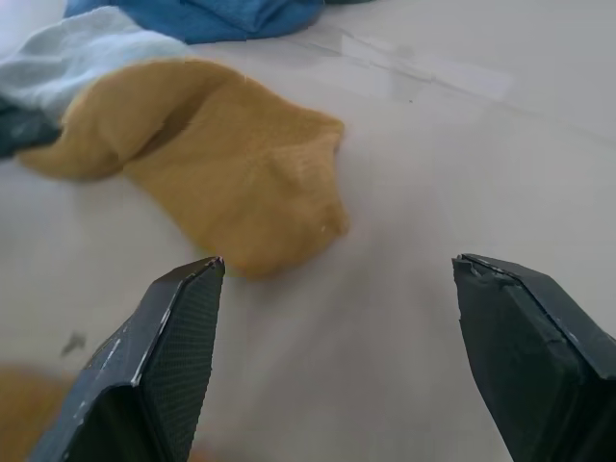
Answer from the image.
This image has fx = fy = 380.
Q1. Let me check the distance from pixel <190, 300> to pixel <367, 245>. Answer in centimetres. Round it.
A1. Roughly 8 centimetres.

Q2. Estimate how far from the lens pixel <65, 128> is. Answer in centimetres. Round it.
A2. Roughly 16 centimetres from the viewpoint.

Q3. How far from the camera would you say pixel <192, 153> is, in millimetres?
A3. I'd estimate 154 millimetres.

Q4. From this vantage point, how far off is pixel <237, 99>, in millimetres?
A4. It's roughly 178 millimetres from the lens.

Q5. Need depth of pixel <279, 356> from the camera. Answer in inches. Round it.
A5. Its depth is about 5 inches.

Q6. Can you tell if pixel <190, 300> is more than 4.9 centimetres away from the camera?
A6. yes

